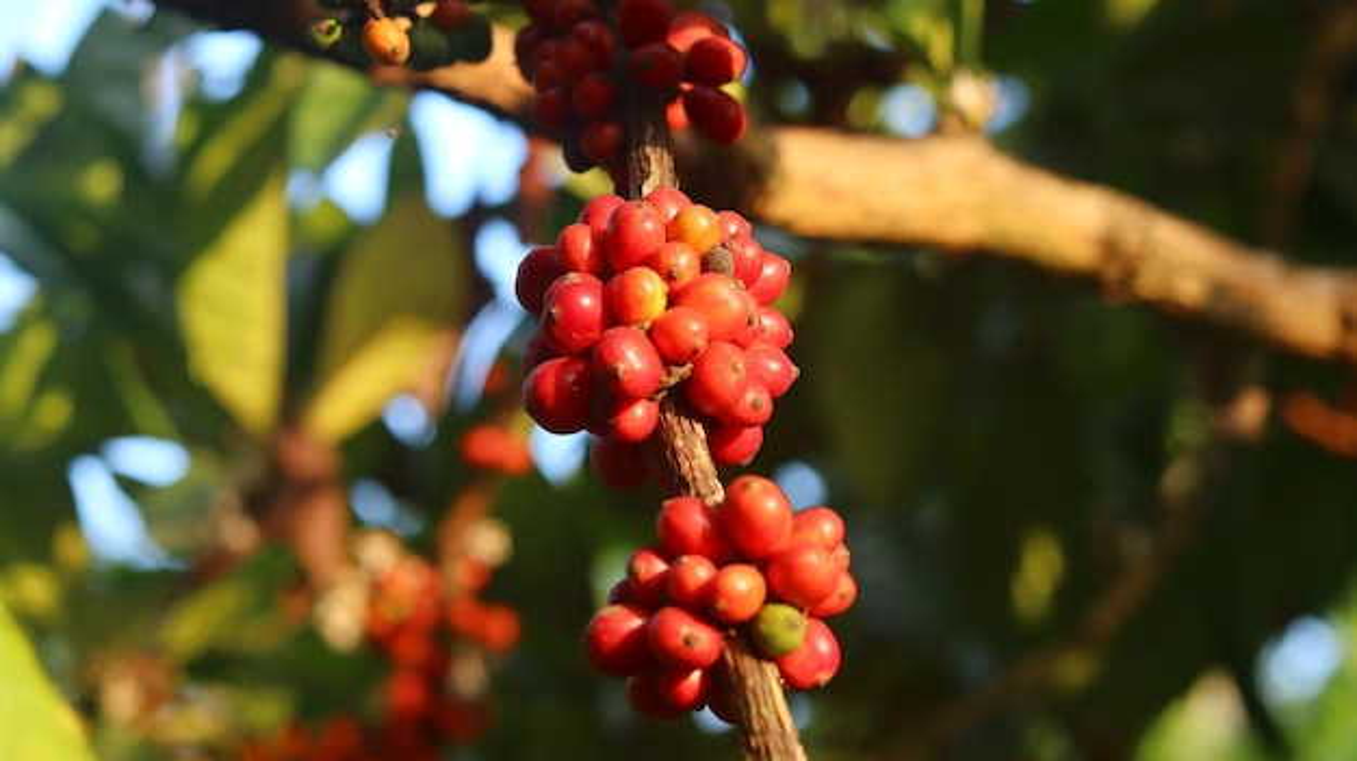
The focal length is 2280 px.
Is the ripe coffee cherry located at column 720, row 306 less than 200mm from the camera? Answer: No.
So how far away from us is the cluster of coffee cherries located at column 655, row 328 in this picture? A rough figure will do. Answer: 390mm.
What is the distance between the cluster of coffee cherries located at column 655, row 328 and the ripe coffee cherry located at column 720, row 306, measured point to point? A rough figure will do. Answer: 12mm.
